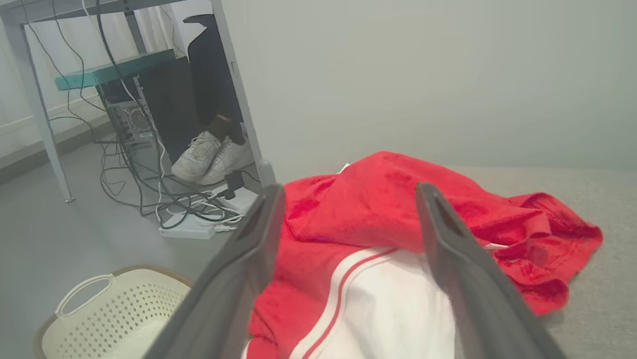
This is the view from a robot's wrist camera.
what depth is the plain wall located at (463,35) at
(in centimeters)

57.6 centimeters

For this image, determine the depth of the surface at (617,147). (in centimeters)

56.1 centimeters

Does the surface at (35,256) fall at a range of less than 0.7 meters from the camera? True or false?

False

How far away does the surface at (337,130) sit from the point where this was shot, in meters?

0.773 meters

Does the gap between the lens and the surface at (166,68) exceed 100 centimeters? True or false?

True

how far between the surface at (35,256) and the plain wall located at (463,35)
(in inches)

57.6 inches

